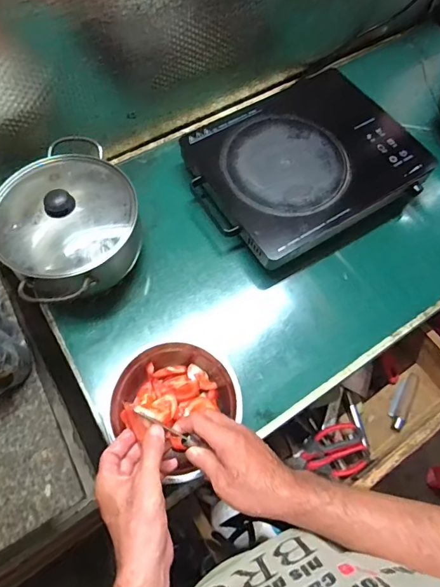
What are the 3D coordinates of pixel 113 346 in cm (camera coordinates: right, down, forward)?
(-17.2, 8.3, 66.8)

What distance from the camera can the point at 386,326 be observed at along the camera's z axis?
0.79 m

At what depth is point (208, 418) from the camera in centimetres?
48.2

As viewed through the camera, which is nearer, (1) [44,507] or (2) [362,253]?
(1) [44,507]

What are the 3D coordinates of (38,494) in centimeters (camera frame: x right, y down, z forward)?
(-25.7, 28.0, 60.3)

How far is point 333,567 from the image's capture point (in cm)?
34.6

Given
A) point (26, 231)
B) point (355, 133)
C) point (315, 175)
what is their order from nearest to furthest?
point (26, 231)
point (315, 175)
point (355, 133)

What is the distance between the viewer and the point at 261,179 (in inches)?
28.48

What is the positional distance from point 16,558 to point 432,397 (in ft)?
2.62

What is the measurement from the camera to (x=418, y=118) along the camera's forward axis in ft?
3.13

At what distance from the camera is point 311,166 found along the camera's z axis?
0.74m

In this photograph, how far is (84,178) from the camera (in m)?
0.63

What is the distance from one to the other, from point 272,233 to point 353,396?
358mm

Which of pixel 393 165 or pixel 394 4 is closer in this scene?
pixel 393 165

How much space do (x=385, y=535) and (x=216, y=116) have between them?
84.1 cm

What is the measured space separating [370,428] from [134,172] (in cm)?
67.4

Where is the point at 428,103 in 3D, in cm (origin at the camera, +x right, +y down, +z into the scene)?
(51.4, -47.1, 96.8)

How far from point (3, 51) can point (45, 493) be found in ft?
2.05

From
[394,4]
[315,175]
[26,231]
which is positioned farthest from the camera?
[394,4]

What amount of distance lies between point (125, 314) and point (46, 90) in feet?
1.26

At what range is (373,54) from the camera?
104.4cm

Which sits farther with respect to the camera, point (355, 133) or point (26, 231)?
point (355, 133)

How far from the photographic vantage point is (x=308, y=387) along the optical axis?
664 mm
